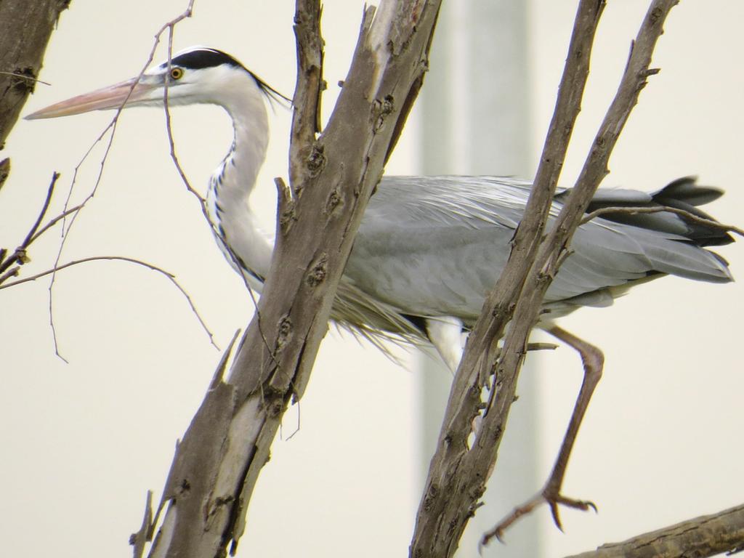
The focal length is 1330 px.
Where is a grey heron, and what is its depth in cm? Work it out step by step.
Location: (432, 235)
Edges: (31, 115), (724, 281)
Size in pixels = sqrt((724 - 31)**2 + (281 - 115)**2) = 713 px
Real size ~ 76.0 cm
Depth = focal length * real size / size in pixels = 1330 * 76.0 / 713 = 141.8 cm
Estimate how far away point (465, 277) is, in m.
1.414
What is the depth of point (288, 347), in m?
0.942
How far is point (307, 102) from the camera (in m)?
0.946
